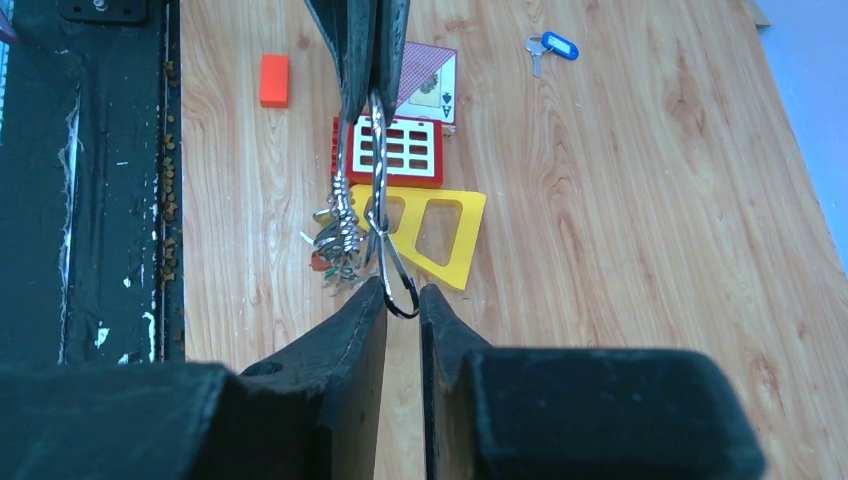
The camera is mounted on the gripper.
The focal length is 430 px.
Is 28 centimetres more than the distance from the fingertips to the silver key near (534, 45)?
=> no
